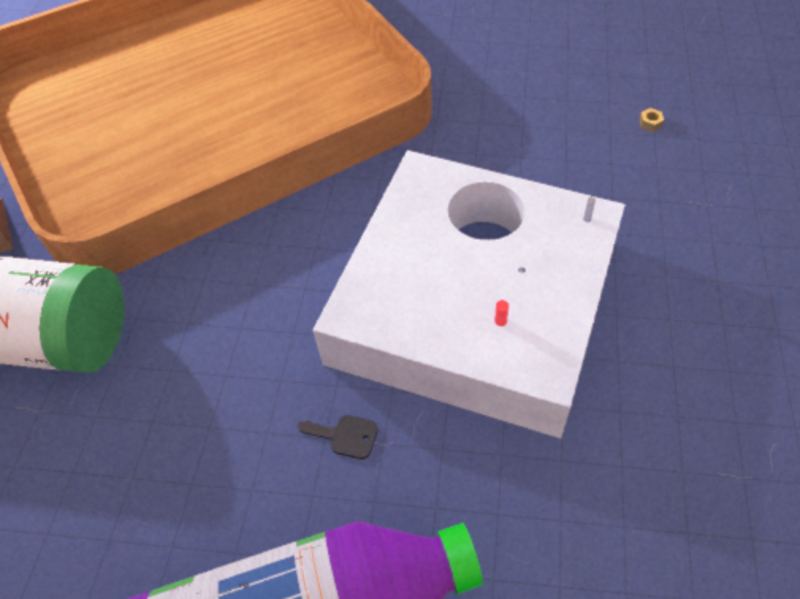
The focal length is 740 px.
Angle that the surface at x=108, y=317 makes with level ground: 90 degrees
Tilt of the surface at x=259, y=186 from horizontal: 90 degrees
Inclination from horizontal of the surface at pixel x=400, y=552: 35 degrees
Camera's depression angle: 56 degrees
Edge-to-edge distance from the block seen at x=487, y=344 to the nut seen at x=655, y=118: 4.7 inches
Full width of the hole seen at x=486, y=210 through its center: 2.0 inches
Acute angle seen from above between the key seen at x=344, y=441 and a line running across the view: 16 degrees
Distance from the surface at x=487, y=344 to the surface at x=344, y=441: 3.9 inches
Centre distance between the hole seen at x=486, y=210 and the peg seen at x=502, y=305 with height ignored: 3.3 inches
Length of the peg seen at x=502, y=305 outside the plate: 0.7 inches
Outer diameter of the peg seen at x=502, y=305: 0.3 inches
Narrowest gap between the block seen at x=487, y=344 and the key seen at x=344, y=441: 1.0 inches
